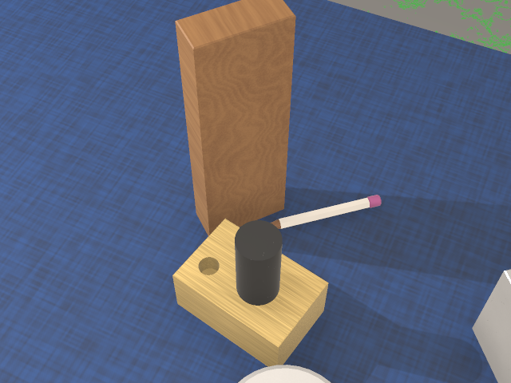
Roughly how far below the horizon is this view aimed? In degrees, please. 54 deg.
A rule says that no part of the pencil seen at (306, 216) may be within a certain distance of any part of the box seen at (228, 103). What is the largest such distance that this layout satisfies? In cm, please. 1cm.
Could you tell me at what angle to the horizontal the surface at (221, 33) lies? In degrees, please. 0 deg.
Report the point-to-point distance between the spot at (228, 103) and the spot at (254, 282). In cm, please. 11cm.
